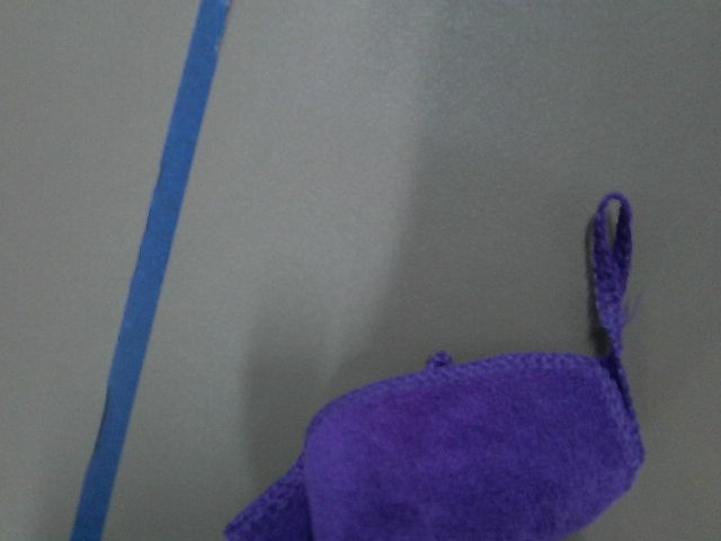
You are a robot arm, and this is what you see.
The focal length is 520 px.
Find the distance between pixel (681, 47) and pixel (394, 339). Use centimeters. 12.4 cm
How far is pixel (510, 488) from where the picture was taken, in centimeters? Looks like 14.5 cm.
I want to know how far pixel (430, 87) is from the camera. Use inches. Its depth is about 6.4 in.
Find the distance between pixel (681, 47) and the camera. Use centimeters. Looks like 15.7 cm.
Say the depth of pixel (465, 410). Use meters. It's about 0.149 m away.
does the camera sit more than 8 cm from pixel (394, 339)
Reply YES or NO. YES
